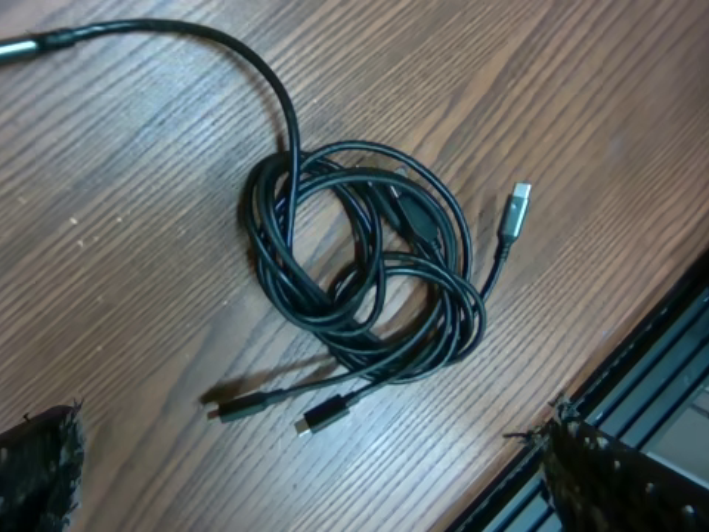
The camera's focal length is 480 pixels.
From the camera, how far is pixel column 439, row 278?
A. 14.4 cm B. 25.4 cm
B
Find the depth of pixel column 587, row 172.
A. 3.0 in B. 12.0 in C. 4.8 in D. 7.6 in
B
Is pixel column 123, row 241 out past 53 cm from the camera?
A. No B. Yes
A
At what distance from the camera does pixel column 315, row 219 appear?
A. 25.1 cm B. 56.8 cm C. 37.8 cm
A
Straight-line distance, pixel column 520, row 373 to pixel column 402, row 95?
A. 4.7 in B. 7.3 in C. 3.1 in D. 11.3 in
B
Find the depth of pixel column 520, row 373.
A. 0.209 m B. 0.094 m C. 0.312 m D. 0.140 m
C
